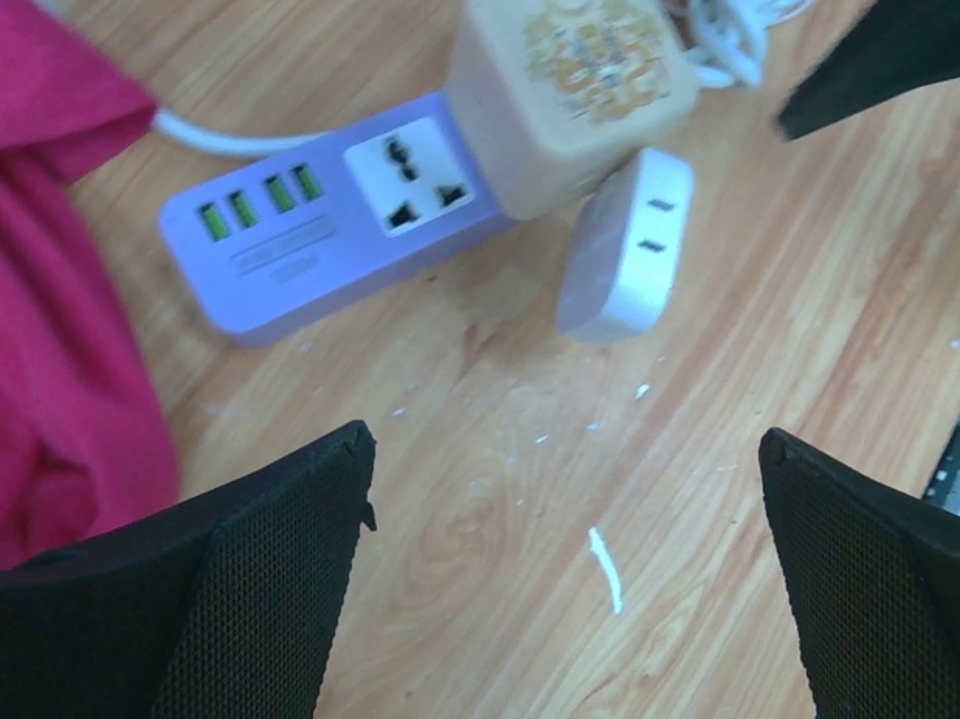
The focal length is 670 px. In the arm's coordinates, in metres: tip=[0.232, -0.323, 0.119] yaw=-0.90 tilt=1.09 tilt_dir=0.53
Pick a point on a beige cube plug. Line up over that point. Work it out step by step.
Beige cube plug: at (569, 87)
Where the gripper would land: (491, 457)
Error right in the image ≈ 0.004 m
Error up in the image ≈ 0.097 m
Image right, in the arm's axes = (cos(yaw), sin(yaw)) = (cos(-0.90), sin(-0.90)) = (0.622, -0.783)
Image up, in the arm's axes = (-sin(yaw), cos(yaw)) = (0.783, 0.622)
Move = error right * image right + error up * image up = 0.004 * (0.622, -0.783) + 0.097 * (0.783, 0.622) = (0.078, 0.057) m
New position = tip + move = (0.232, -0.323) + (0.078, 0.057) = (0.310, -0.266) m
Length of the move = sqrt(0.078^2 + 0.057^2) = 0.097 m
Lined up before the move (within 0.02 m)? 0.097 >= 0.02, so no
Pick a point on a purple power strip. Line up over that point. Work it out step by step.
Purple power strip: at (332, 219)
Where the gripper would land: (491, 457)
Error right in the image ≈ -0.060 m
Error up in the image ≈ 0.074 m
Image right, in the arm's axes = (cos(yaw), sin(yaw)) = (cos(-0.90), sin(-0.90)) = (0.622, -0.783)
Image up, in the arm's axes = (-sin(yaw), cos(yaw)) = (0.783, 0.622)
Move = error right * image right + error up * image up = -0.060 * (0.622, -0.783) + 0.074 * (0.783, 0.622) = (0.021, 0.093) m
New position = tip + move = (0.232, -0.323) + (0.021, 0.093) = (0.253, -0.230) m
Length of the move = sqrt(0.021^2 + 0.093^2) = 0.095 m
Lined up before the move (within 0.02 m)? 0.095 >= 0.02, so no
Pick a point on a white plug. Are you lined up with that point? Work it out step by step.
White plug: at (628, 234)
Where the gripper would land: (491, 457)
Error right in the image ≈ 0.024 m
Error up in the image ≈ 0.059 m
Image right, in the arm's axes = (cos(yaw), sin(yaw)) = (cos(-0.90), sin(-0.90)) = (0.622, -0.783)
Image up, in the arm's axes = (-sin(yaw), cos(yaw)) = (0.783, 0.622)
Move = error right * image right + error up * image up = 0.024 * (0.622, -0.783) + 0.059 * (0.783, 0.622) = (0.061, 0.018) m
New position = tip + move = (0.232, -0.323) + (0.061, 0.018) = (0.293, -0.305) m
Length of the move = sqrt(0.061^2 + 0.018^2) = 0.064 m
Lined up (within 0.02 m)? 0.064 >= 0.02, so no
